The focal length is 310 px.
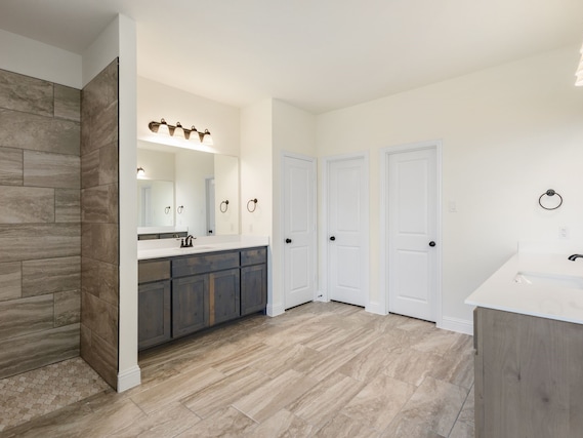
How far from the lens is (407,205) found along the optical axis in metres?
3.59

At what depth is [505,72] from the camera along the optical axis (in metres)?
2.84

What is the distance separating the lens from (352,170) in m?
4.08

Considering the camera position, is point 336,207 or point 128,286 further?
point 336,207

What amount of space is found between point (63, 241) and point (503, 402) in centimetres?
323

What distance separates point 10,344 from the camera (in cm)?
246

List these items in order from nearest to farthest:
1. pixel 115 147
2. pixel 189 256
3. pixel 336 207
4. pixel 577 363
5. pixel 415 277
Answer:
1. pixel 577 363
2. pixel 115 147
3. pixel 189 256
4. pixel 415 277
5. pixel 336 207

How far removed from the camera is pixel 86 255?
2685mm

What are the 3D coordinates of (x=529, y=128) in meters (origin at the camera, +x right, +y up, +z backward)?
(2.16, 0.82, -2.71)

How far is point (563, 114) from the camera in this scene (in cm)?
254

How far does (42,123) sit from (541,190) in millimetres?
4294

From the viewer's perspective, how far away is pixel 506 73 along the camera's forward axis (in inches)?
112

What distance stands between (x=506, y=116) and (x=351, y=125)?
1725 millimetres

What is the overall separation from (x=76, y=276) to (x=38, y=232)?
468 mm

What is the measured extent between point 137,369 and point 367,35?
3.10m

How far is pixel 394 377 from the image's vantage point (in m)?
2.31

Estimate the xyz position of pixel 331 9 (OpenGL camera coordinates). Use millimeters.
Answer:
(279, 1451, -2129)

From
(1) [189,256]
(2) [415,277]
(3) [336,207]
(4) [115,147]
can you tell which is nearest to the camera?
(4) [115,147]

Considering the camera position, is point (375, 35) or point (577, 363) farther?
point (375, 35)

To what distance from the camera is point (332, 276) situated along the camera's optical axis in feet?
14.2

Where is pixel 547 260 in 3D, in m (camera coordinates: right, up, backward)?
(2.02, -0.32, -2.35)

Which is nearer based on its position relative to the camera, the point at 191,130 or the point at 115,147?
the point at 115,147

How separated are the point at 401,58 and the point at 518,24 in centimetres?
88
